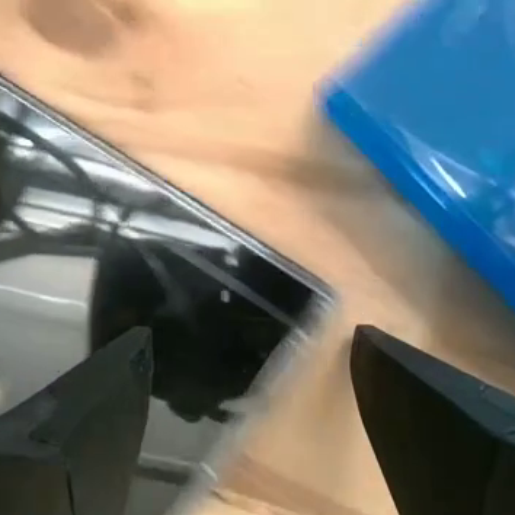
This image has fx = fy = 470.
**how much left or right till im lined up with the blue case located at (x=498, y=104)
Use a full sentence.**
With respect to the gripper tips, the lateral displacement of the blue case is 1.9 inches right.

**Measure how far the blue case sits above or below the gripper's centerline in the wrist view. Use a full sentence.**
Relative to where the jaws point in the wrist view, the blue case is 2.1 inches up.

